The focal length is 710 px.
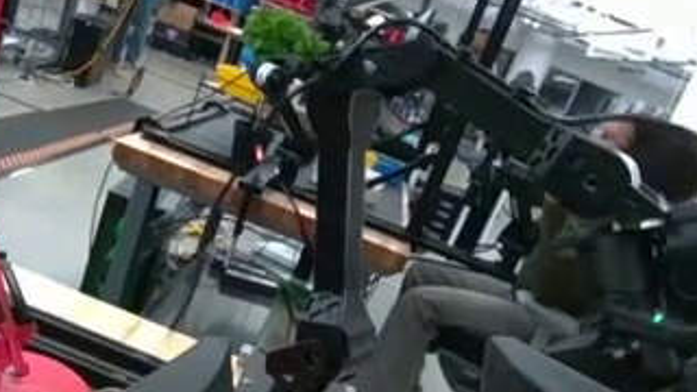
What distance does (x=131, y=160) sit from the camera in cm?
187.2

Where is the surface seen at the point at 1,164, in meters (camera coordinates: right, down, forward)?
(-1.826, -0.167, 3.610)

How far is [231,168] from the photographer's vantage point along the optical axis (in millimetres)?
1973

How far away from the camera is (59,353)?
73.6 cm

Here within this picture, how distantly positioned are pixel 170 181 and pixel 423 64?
4.399 feet

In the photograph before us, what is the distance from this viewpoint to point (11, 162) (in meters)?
3.698

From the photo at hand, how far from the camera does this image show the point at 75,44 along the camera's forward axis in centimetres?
554.8

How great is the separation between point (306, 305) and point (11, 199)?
3021 mm

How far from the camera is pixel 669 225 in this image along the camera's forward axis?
56.3 cm

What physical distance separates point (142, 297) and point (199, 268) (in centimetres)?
38.6

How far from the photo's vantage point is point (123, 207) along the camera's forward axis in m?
2.222

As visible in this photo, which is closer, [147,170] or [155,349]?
[155,349]

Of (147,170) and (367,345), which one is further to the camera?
(147,170)

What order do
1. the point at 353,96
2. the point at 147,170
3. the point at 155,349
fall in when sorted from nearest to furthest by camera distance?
the point at 353,96, the point at 155,349, the point at 147,170

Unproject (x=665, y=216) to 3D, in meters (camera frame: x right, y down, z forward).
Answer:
(0.246, 0.017, 0.565)

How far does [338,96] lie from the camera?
685 mm

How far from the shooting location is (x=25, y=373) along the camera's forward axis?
0.626 metres

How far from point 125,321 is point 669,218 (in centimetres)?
62.7

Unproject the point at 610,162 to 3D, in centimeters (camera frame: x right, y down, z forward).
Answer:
(20.4, -2.5, 56.6)

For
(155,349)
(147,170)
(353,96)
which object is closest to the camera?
(353,96)

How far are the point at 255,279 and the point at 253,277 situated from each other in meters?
0.013

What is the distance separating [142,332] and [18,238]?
2.394 m
